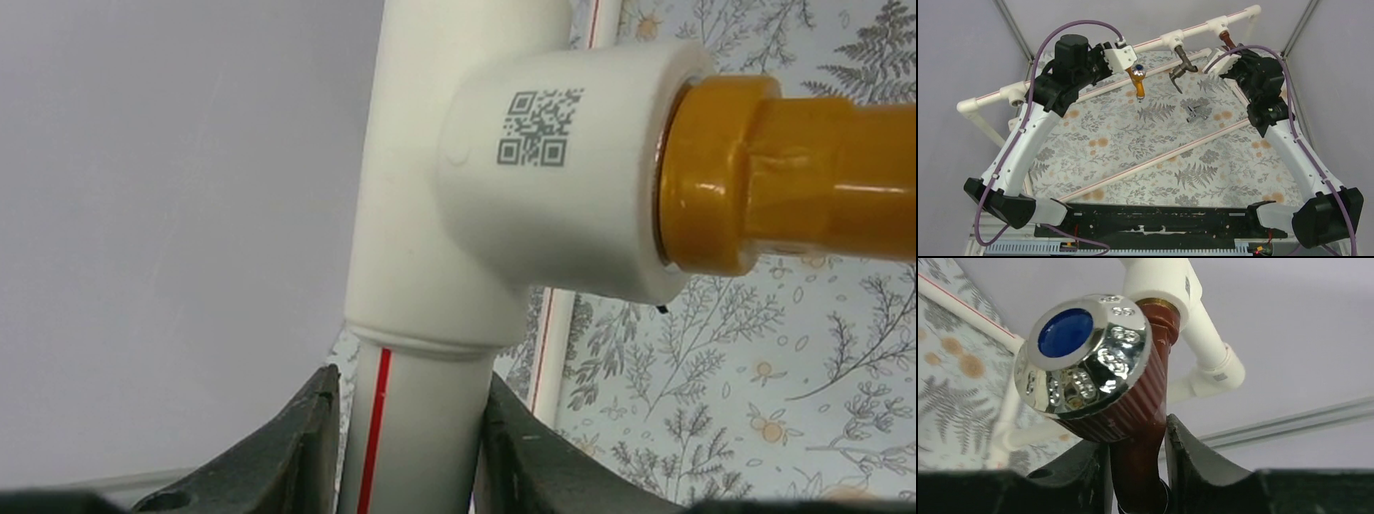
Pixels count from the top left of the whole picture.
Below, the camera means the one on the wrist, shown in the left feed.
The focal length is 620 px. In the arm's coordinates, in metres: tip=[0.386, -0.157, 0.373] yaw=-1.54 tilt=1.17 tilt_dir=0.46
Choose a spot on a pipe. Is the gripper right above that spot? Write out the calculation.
Pipe: pixel (395, 469)
Going straight down, the gripper lands at: (798, 383)
Error right in the image ≈ 0.024 m, after correcting for the viewing angle (in raw pixels, the point is left of the landing spot)
Error up in the image ≈ -0.016 m
Image right, in the arm's axes = (cos(yaw), sin(yaw)) = (cos(-1.54), sin(-1.54)) = (0.031, -1.000)
Image up, in the arm's axes = (-sin(yaw), cos(yaw)) = (1.000, 0.031)
Move = error right × image right + error up × image up = 0.024 × (0.031, -1.000) + (-0.016) × (1.000, 0.031) = (-0.015, -0.024) m
Target = tip + move = (0.386, -0.157) + (-0.015, -0.024) = (0.371, -0.181) m
Length of the move = √((-0.015)² + (-0.024)²) = 0.028 m
Lined up (within 0.02 m)? 0.028 ≥ 0.02, so no
